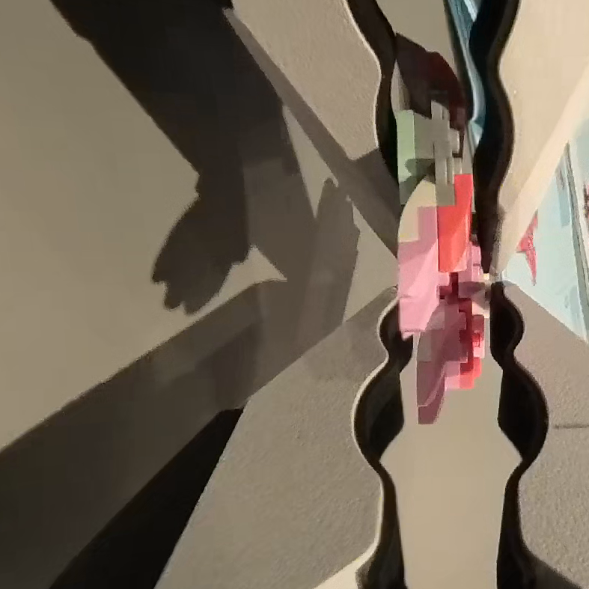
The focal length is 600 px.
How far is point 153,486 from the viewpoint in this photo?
0.088 metres

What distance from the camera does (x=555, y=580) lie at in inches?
2.40

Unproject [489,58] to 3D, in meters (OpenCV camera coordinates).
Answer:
(0.033, -0.039, 0.098)

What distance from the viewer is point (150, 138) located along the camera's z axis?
5.63 inches

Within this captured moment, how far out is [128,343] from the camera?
0.439 feet

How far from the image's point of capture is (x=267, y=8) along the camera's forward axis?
0.104 meters

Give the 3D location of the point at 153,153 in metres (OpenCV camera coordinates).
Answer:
(-0.027, -0.029, 0.143)

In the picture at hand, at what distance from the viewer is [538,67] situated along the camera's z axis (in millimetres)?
98

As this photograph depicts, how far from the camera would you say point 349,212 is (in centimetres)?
19.1

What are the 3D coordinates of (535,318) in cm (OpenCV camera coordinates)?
(4.7, 0.5, 11.0)

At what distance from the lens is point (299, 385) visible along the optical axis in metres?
0.103

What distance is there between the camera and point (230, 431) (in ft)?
0.313
